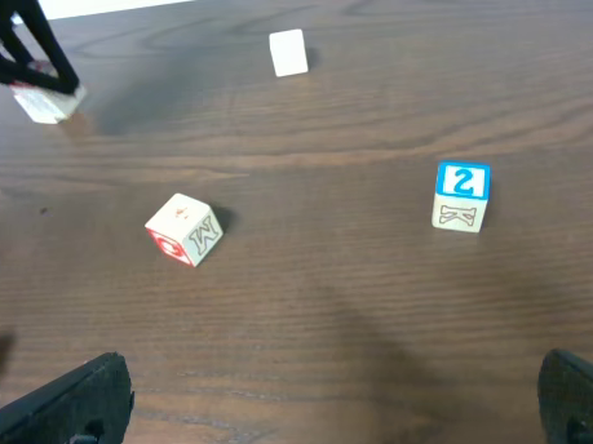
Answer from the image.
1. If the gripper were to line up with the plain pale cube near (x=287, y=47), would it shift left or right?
left
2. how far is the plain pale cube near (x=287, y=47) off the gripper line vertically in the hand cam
up by 6.5 centimetres
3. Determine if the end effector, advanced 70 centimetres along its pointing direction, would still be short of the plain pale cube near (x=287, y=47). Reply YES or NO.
NO
